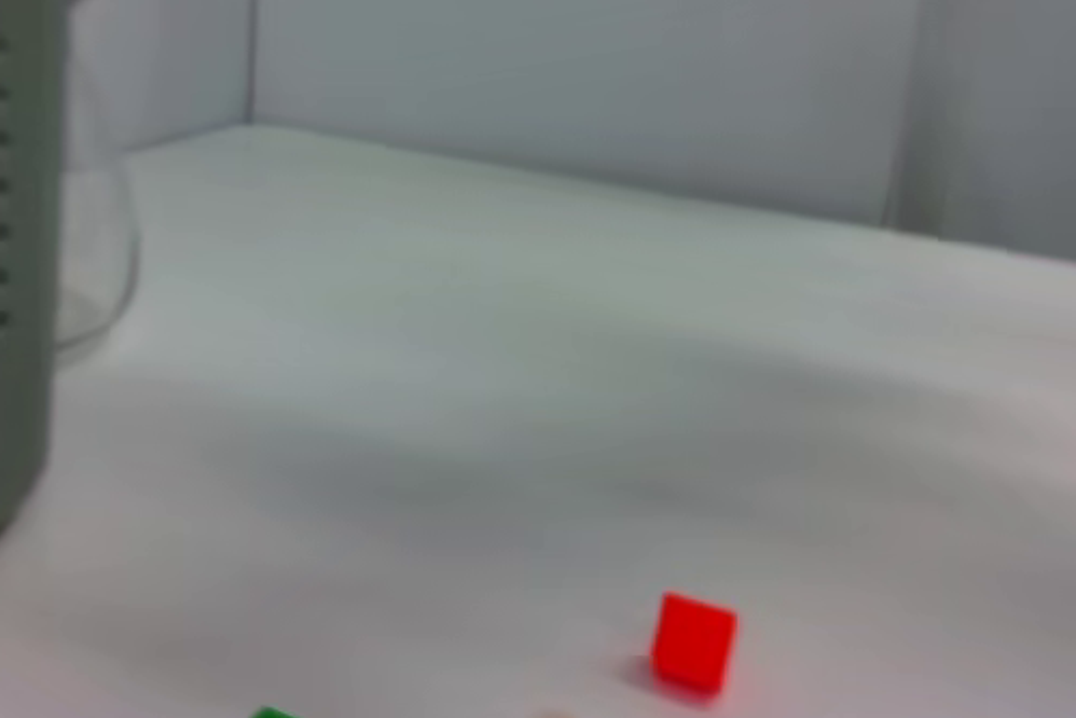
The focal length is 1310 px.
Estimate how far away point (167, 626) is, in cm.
29.2
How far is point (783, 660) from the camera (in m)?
0.300
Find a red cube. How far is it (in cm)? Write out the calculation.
Location: (695, 639)
Endpoints: (657, 637), (730, 655)
Apparent span = √((730 - 657)² + (655 - 637)²) = 75 px
Real span ≈ 1.5 cm
Depth = focal length · real span / apparent span = 1310 · 1.5 / 75 = 26.2 cm
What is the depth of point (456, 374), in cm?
45.4
